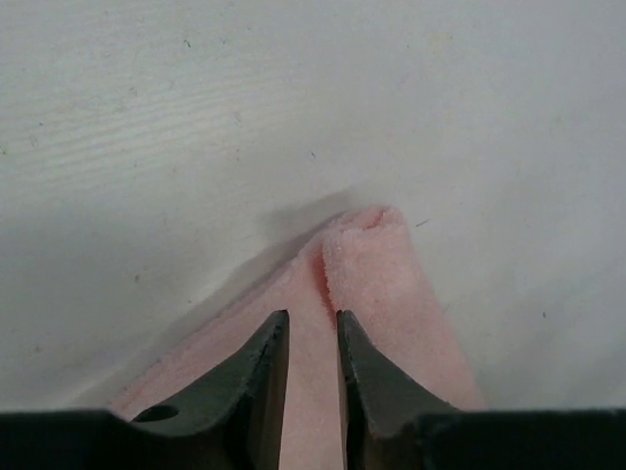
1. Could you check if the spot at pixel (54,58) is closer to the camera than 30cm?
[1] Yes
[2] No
1
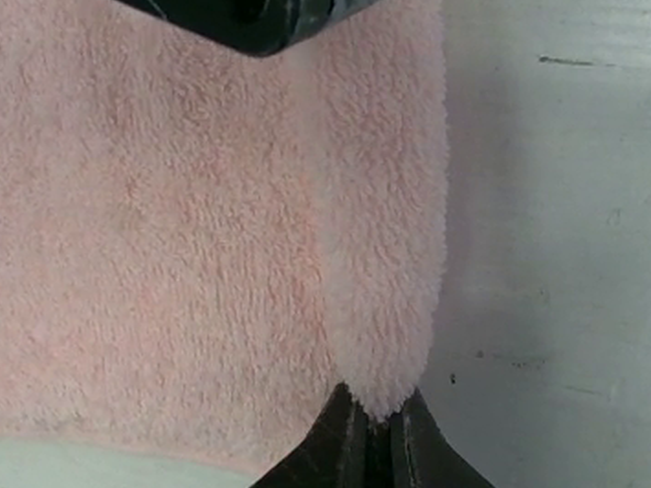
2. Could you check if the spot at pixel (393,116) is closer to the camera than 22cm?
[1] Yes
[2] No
1
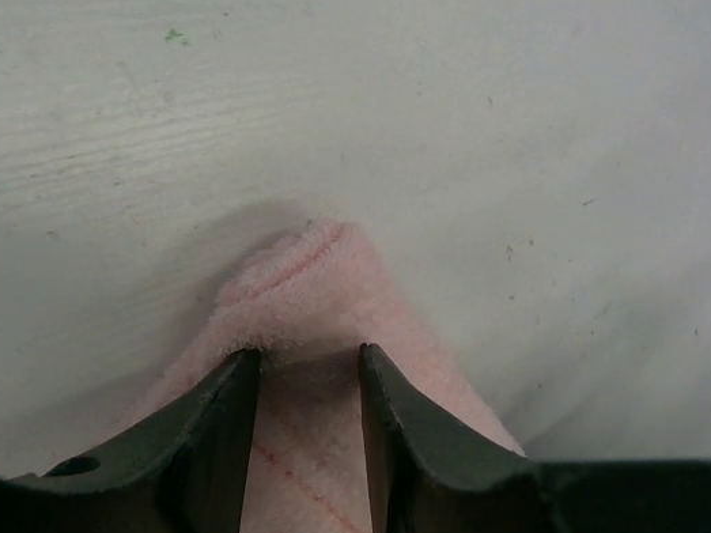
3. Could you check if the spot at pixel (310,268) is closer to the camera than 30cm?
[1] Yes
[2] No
1
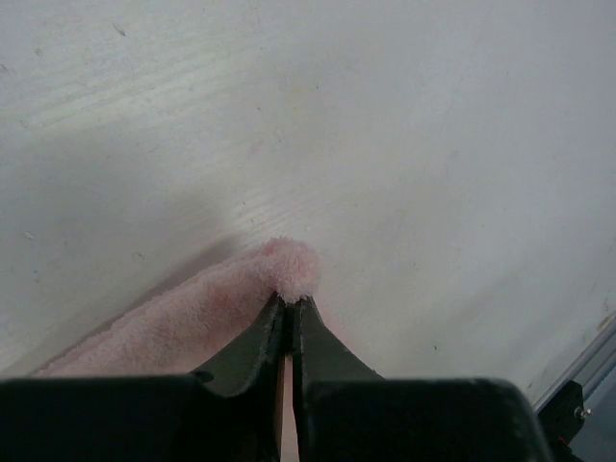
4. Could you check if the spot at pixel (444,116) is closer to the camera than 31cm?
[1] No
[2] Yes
2
